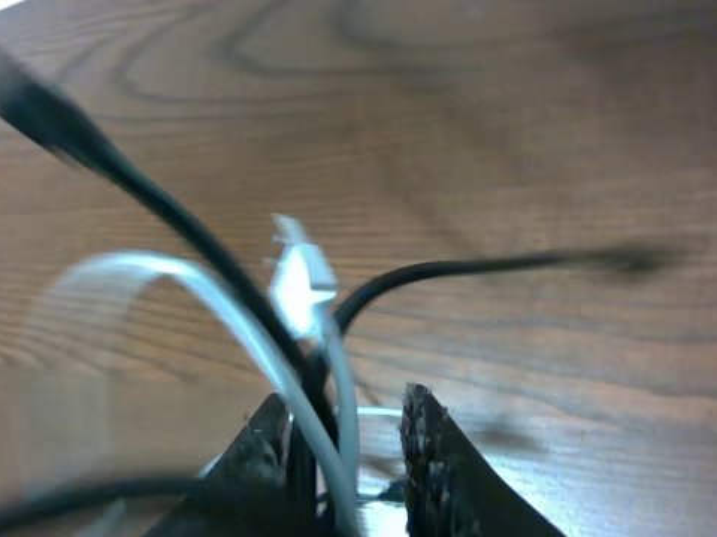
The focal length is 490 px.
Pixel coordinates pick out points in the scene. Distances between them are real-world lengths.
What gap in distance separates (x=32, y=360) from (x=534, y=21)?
48.5 centimetres

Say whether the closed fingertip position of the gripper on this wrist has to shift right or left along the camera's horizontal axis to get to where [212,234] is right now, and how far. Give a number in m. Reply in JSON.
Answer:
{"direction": "left", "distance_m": 0.104}

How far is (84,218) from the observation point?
16.10 inches

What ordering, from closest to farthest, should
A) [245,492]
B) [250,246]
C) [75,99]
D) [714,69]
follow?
[245,492] → [714,69] → [250,246] → [75,99]

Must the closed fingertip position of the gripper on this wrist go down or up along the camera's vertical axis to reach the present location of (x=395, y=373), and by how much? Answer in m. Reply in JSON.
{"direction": "down", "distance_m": 0.030}

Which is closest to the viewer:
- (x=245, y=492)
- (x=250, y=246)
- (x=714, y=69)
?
(x=245, y=492)

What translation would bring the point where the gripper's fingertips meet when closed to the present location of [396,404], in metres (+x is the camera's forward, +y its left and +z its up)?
(0.201, -0.027, -0.049)

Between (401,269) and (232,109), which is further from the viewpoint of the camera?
(232,109)

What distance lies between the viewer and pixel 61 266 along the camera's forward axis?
1.375 ft

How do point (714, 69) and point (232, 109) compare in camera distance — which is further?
point (232, 109)

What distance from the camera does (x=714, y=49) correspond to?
0.783 ft

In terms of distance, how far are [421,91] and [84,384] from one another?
1.181ft

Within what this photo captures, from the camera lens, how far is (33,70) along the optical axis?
1.453ft

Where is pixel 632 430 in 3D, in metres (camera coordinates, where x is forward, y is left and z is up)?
(0.248, -0.137, -0.081)

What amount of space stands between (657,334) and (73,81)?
48.3 cm

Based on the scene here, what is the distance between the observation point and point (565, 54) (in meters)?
0.264

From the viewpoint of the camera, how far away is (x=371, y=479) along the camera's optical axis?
0.301m

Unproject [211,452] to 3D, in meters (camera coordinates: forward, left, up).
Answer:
(0.350, 0.108, -0.135)

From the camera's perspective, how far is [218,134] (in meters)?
0.354

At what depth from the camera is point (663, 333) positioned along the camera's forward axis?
9.61 inches

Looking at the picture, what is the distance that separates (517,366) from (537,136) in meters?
0.127

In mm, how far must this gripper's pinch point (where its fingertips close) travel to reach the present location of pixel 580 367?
203

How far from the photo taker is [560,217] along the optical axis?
0.263 metres

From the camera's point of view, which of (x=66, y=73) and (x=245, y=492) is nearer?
(x=245, y=492)

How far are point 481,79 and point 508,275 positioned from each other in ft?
0.373

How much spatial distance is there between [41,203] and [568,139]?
0.441 meters

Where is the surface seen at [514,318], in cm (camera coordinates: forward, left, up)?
(27.1, -8.6, -2.8)
